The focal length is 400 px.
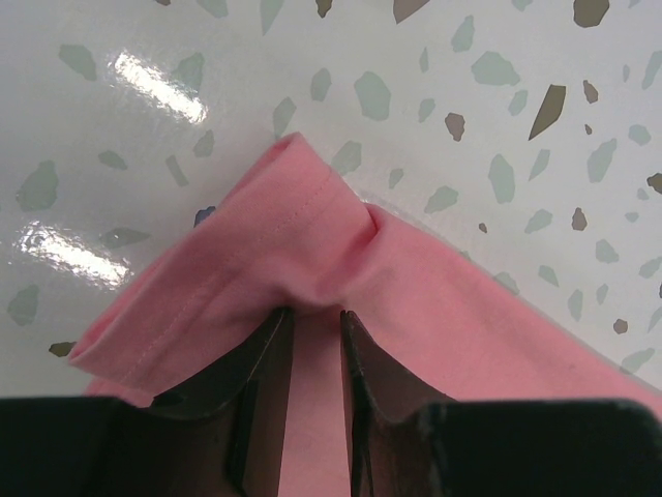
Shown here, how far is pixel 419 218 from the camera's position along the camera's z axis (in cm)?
16.2

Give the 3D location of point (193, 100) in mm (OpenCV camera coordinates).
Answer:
(-47, -49, 131)

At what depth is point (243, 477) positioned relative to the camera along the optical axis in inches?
2.91

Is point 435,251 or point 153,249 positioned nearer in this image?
point 153,249

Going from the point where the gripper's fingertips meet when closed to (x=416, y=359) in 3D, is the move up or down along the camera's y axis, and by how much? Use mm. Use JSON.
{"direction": "down", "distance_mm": 21}

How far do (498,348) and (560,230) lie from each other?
0.061m

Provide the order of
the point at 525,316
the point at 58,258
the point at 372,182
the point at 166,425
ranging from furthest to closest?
the point at 525,316 → the point at 372,182 → the point at 58,258 → the point at 166,425

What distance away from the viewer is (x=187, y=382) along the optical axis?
8.2 cm

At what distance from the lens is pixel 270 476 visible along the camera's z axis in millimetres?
107

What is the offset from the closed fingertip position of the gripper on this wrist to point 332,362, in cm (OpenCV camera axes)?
(0.6, 1.9, 1.0)

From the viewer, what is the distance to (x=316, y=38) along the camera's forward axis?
139 millimetres

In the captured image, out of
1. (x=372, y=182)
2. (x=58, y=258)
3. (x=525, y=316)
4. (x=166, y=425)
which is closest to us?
(x=166, y=425)

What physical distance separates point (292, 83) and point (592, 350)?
19.2cm

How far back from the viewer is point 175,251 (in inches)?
5.29

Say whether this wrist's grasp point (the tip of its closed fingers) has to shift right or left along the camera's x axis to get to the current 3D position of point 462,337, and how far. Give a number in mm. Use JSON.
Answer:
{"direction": "right", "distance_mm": 62}

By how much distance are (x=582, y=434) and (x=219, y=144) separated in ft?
0.427

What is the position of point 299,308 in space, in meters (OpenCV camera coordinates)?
(-0.014, 0.020, 0.147)

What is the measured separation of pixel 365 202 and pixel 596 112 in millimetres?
116

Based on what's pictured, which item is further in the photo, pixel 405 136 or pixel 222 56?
pixel 405 136

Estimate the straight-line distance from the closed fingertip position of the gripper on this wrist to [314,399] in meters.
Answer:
0.036

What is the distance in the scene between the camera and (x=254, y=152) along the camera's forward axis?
0.140 meters

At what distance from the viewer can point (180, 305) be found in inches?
5.32

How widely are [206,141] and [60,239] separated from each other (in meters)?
0.056

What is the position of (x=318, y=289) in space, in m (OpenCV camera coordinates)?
(-0.007, 0.014, 0.147)

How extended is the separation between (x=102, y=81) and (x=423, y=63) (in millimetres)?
110

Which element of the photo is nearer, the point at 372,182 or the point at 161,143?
the point at 161,143

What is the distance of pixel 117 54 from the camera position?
123 millimetres
